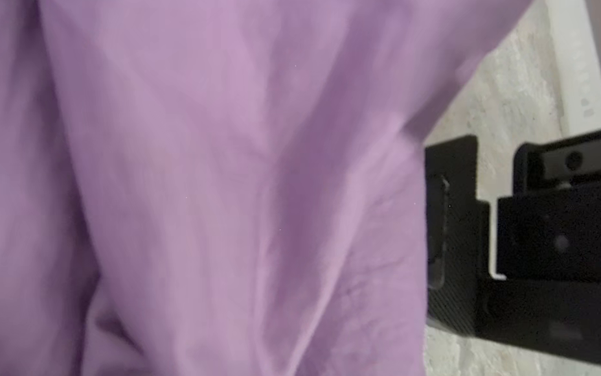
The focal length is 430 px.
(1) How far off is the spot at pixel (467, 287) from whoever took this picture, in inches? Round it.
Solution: 7 in
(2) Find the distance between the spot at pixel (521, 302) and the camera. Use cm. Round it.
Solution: 15 cm
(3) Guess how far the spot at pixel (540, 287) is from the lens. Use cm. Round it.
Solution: 15 cm
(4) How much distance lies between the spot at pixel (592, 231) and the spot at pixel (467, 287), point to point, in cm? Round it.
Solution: 4 cm
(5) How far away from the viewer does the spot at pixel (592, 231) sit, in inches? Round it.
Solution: 6 in
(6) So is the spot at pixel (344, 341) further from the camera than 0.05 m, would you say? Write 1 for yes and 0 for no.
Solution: 1
